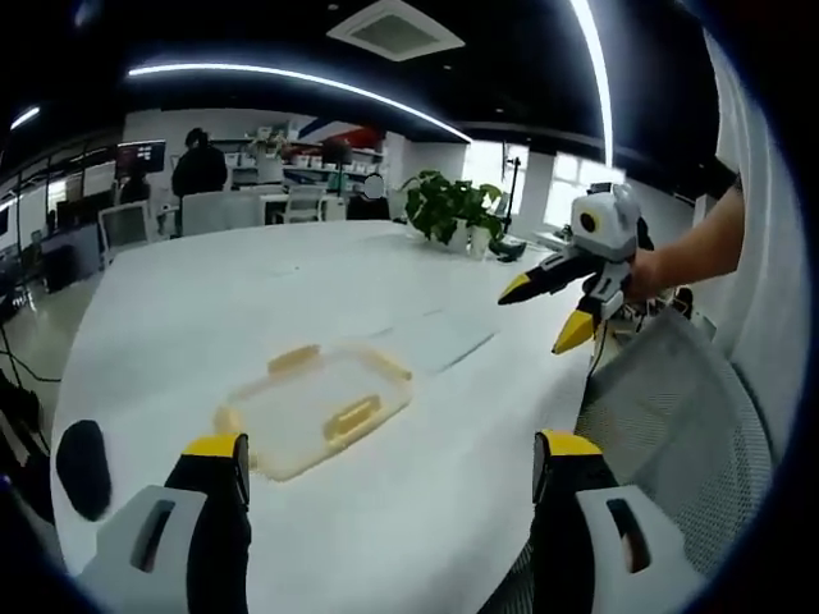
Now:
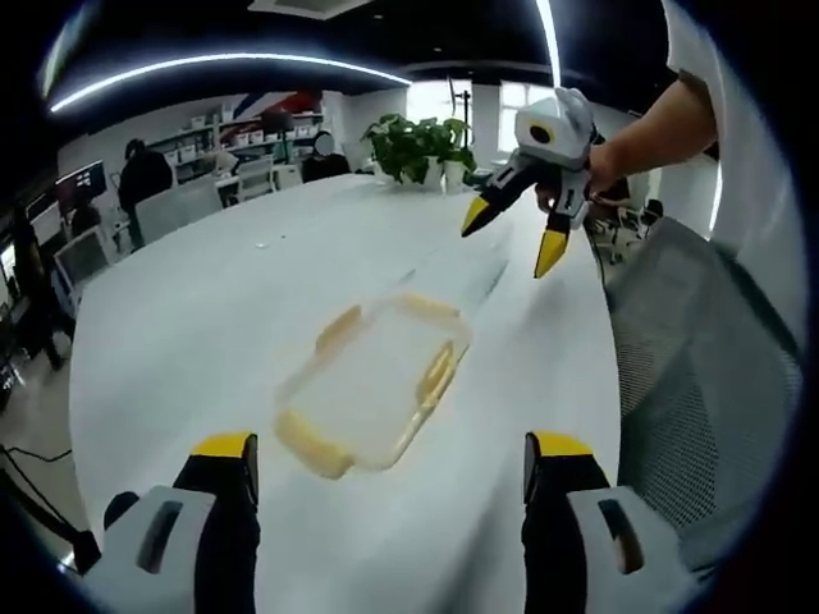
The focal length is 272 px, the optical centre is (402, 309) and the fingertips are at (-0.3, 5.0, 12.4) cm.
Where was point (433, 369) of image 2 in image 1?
[346, 414]
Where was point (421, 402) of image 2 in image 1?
[329, 439]
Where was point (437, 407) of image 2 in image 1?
[348, 448]
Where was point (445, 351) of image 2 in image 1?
[366, 402]
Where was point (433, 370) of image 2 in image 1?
[345, 415]
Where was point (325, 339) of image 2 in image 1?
[279, 365]
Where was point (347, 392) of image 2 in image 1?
[279, 412]
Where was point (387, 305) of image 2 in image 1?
[347, 353]
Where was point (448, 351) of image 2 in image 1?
[370, 403]
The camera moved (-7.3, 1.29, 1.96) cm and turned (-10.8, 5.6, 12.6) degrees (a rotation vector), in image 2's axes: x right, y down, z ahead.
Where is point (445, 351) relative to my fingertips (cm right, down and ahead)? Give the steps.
In image 1: (366, 402)
Lens distortion: small
Corrected for the turn = (366, 402) rotated by (10.8, -5.6, -12.6) degrees = (356, 357)
Disparity in x = 356 - 445 = -89 px
Pixels from centre = 356 - 402 = -46 px
Depth = (focal length · move right - pixels from centre · move ahead) / disparity = (272 · (-7.3) - (-46) · 1.96) / (-89) = (-1985.6 - (-90.16)) / (-89) = -1895.44 / (-89) = 21.3 cm
Right of the camera = (x - centre x) · depth / focal length = (445 - 402) · 21.3 / 272 = 3.4 cm
Down from the camera = (y - centre y) · depth / focal length = (351 - 309) · 21.3 / 272 = 3.3 cm
From the fingertips = (right, down, depth) - fingertips = (3.4, 3.3, 21.3) - (-0.3, 5.0, 12.4) = (3.7, -1.7, 8.9) cm
Between the fingers? no
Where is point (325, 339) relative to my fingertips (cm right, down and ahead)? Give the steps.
In image 1: (279, 365)
Lens distortion: too large to triangulate
Depth ≈ 22.4 cm
Right of the camera ≈ -6.5 cm
Down from the camera ≈ 2.5 cm
From the fingertips = (right, down, depth) - fingertips = (-6.5, 2.5, 22.4) - (-0.3, 5.0, 12.4) = (-6.2, -2.5, 10.0) cm
Between the fingers? no
